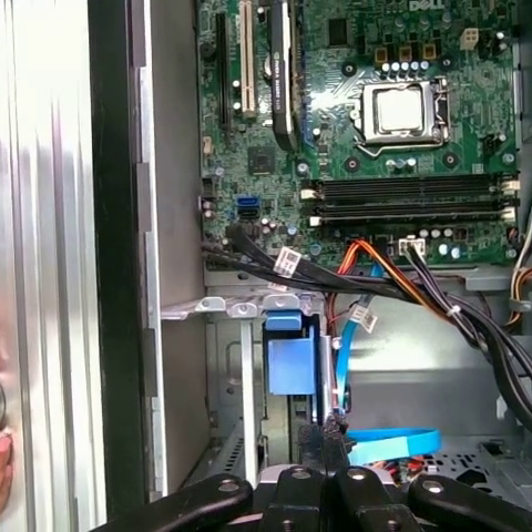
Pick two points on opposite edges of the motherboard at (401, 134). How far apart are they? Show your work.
True size ≈ 24.5 cm
Edge pixels: (202, 134), (515, 134)
Apparent size = 515 − 202 = 313 px
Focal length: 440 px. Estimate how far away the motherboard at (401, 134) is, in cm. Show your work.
Depth = focal length × true size ÷ apparent size = 440 × 24.5 ÷ 313 = 34.4 cm
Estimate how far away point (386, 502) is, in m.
0.096
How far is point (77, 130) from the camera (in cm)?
38.1
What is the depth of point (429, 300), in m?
0.286
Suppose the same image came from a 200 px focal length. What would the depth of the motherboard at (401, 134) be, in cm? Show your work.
Depth = focal length × true size ÷ apparent size = 200 × 24.5 ÷ 313 = 15.7 cm
